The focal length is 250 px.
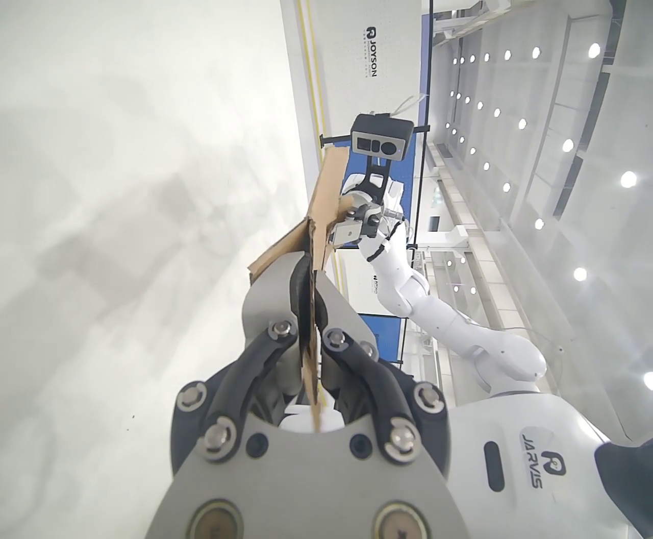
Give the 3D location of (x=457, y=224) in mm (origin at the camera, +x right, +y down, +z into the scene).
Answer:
(3628, -1237, 5989)

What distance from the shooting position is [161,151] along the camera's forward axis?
0.236m

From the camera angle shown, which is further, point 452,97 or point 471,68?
point 452,97

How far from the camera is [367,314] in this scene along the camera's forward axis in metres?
4.094

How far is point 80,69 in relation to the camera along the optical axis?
0.157 m

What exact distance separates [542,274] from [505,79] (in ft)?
13.250

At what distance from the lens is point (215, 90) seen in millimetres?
303

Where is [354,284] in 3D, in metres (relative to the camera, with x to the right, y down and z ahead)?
(0.721, 0.172, 4.165)

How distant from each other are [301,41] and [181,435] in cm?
295.7

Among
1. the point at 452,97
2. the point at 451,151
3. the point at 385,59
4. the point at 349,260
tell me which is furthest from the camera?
the point at 451,151

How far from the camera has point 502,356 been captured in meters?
0.502

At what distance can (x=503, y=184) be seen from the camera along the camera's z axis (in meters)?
5.020

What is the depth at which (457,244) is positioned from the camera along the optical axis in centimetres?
579.2

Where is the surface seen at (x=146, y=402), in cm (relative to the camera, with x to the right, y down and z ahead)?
(-16.4, 12.7, 23.3)

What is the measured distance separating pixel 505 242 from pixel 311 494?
21.081 ft

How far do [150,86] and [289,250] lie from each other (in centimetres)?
23.5

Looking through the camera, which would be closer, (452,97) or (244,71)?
(244,71)

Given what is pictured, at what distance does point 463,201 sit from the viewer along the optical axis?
6.153m

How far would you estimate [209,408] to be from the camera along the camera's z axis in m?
0.065

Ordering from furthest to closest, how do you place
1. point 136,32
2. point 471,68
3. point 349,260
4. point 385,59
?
point 471,68
point 349,260
point 385,59
point 136,32

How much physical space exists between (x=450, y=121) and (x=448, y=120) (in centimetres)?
5.9

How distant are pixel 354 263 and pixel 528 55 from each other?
196.36 inches

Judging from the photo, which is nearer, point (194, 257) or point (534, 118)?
point (194, 257)
